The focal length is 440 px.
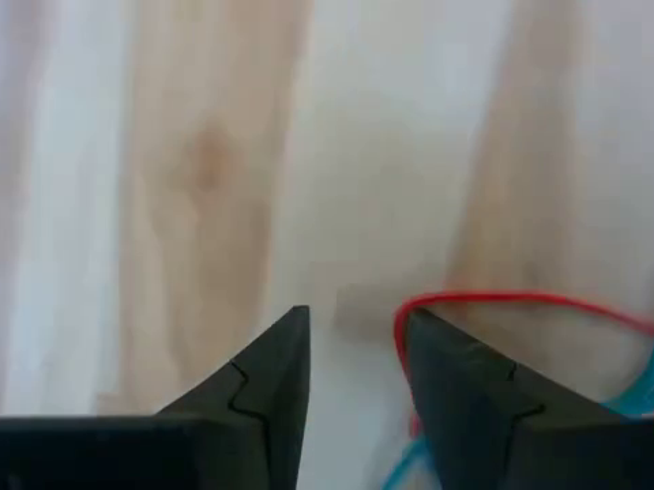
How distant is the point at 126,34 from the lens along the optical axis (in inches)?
3.97

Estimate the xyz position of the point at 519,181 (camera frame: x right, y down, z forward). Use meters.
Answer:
(0.040, -0.013, 0.092)

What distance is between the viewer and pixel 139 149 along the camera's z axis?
10.5 cm

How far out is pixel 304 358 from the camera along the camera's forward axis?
8.8 centimetres

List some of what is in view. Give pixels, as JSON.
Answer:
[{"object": "red band", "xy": [506, 296]}]

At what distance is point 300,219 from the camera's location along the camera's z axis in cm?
10.1

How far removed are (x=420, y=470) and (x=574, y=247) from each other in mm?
63

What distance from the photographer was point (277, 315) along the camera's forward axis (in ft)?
0.347

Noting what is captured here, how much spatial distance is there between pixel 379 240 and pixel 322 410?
44 mm

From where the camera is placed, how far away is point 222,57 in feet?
0.322

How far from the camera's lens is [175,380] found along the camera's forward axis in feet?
0.370

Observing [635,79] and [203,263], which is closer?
[635,79]

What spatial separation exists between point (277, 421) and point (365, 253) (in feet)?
0.152

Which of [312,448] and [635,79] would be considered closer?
[635,79]

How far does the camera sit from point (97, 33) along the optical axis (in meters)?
0.102

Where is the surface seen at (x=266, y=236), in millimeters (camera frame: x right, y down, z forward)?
(-14, -2, 103)

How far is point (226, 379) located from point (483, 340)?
0.193 feet
